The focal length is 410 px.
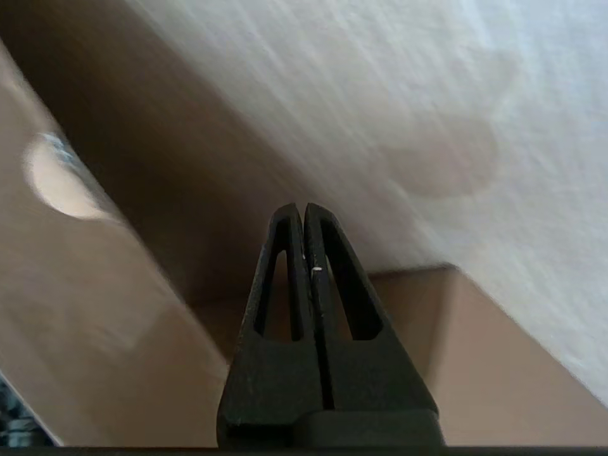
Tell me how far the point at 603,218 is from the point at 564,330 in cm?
8.4

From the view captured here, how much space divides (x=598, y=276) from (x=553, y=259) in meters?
0.02

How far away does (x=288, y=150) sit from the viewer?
191mm

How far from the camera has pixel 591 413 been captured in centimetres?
24.6

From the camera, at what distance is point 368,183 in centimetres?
18.8

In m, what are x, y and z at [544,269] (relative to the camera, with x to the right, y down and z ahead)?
(0.107, 0.019, 0.190)

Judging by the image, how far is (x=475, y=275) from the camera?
20.7cm

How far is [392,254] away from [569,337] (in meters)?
0.10

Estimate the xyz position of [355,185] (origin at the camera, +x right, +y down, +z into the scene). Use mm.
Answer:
(23, -20, 192)

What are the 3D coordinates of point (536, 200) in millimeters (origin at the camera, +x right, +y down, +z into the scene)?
(89, -11, 164)

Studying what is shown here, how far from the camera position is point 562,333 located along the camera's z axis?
220 millimetres

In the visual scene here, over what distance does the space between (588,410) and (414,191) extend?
179 millimetres

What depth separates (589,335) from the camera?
8.48 inches

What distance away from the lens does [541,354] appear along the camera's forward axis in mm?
229

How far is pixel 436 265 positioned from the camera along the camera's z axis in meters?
0.21

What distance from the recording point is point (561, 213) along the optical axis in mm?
164
